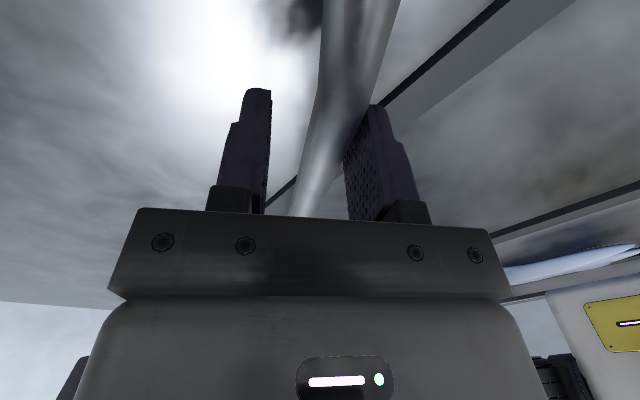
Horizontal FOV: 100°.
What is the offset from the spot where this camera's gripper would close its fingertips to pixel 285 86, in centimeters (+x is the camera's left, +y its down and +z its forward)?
(1.7, -3.5, 3.3)

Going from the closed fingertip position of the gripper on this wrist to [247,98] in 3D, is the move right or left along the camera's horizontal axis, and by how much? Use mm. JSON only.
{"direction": "left", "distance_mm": 24}

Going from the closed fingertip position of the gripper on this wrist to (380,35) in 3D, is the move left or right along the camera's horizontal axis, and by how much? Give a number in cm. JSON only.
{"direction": "right", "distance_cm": 2.1}

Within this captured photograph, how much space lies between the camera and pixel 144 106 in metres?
0.17

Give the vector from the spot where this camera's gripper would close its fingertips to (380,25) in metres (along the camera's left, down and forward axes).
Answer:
(-0.020, -0.014, -0.054)

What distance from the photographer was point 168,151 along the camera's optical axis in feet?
0.66

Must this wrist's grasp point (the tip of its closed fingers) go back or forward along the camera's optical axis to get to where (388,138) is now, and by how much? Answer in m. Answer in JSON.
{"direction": "back", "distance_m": 0.023}

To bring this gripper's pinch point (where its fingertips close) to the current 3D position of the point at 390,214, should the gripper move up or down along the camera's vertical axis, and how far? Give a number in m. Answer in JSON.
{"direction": "down", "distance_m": 0.038}

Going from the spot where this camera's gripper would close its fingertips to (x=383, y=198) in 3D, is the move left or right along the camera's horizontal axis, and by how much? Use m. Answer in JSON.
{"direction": "right", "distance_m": 0.025}

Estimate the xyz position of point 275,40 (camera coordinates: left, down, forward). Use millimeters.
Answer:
(23, -82, 138)

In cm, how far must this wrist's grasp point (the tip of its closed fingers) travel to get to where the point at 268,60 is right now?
5.3

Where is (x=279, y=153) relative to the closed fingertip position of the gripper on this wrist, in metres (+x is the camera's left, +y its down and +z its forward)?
(0.028, -0.003, 0.081)

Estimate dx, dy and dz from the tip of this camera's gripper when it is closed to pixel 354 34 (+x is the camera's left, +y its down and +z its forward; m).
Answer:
(-0.013, -0.013, -0.053)

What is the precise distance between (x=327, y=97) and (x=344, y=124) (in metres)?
0.01

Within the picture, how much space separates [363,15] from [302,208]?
0.411 feet

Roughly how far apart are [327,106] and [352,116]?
0.034ft

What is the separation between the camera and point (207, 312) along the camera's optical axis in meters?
0.05

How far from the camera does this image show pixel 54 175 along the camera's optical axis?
0.719ft

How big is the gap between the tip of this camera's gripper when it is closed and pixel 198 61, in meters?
0.08

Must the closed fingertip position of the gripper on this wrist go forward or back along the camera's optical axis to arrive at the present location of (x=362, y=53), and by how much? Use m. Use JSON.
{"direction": "back", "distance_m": 0.048}
